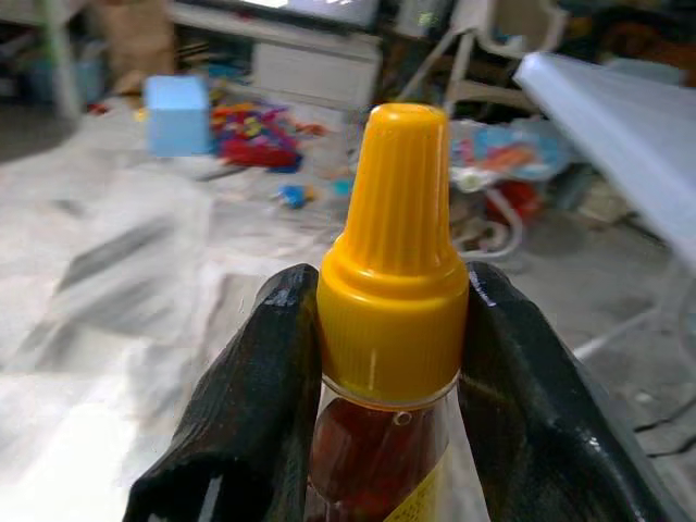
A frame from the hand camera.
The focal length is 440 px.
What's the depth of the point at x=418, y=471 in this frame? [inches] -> 3.6in
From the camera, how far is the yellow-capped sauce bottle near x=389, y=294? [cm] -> 7.0cm
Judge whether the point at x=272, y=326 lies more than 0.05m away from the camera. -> Yes
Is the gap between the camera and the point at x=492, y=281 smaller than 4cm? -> No
